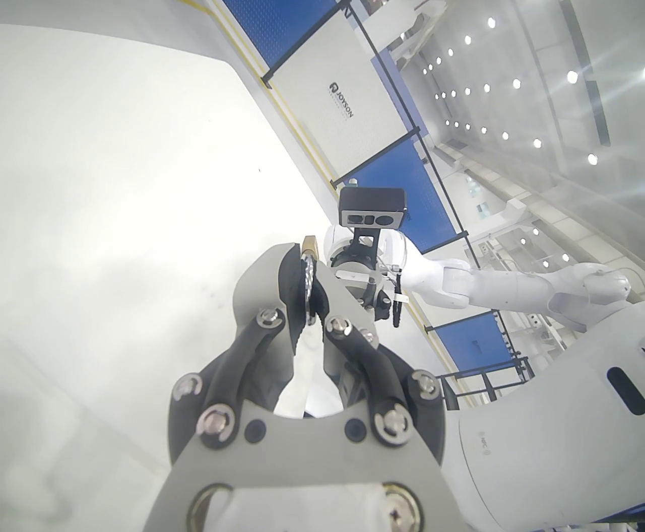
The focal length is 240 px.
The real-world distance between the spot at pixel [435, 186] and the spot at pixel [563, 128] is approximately 359.3 cm.
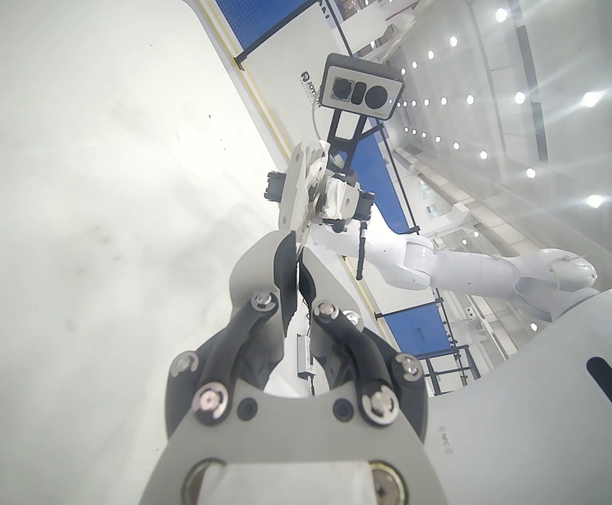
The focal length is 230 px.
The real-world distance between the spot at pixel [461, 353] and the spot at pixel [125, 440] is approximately 317.2 cm.
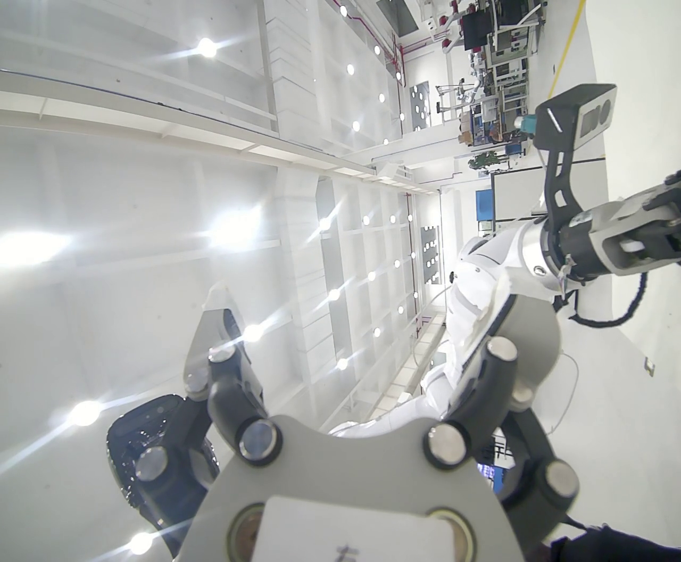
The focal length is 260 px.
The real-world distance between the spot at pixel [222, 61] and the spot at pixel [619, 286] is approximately 406.5 cm.
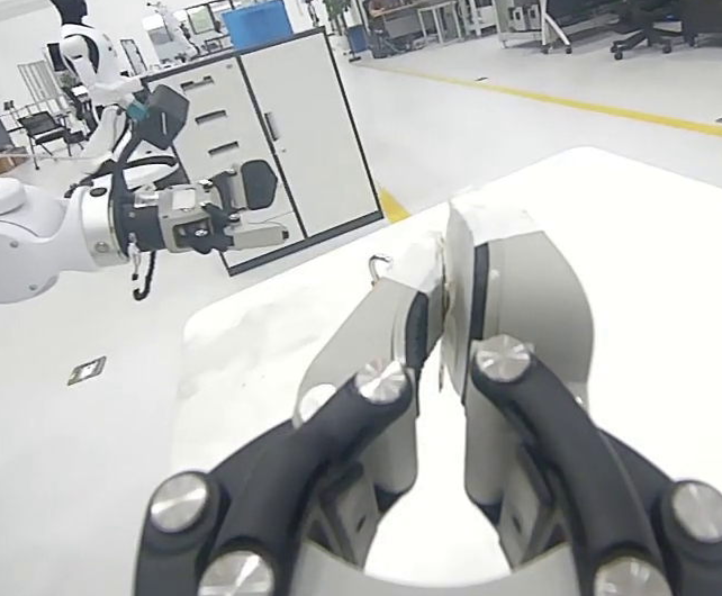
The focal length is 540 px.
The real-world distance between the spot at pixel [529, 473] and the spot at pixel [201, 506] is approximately 4.6 cm.
